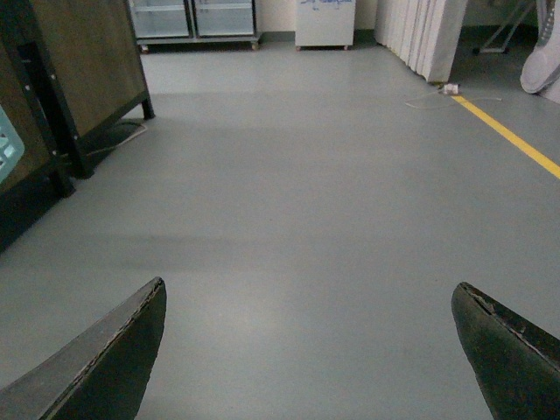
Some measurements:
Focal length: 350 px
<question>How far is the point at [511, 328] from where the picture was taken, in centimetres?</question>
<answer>7.7 centimetres</answer>
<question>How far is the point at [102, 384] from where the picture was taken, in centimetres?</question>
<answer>7.0 centimetres</answer>
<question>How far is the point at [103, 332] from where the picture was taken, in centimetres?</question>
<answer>7.4 centimetres</answer>
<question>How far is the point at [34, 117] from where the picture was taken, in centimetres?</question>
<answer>105.9 centimetres</answer>
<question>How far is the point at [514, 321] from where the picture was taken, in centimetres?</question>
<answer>7.9 centimetres</answer>
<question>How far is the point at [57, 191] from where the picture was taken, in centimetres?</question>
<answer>121.3 centimetres</answer>
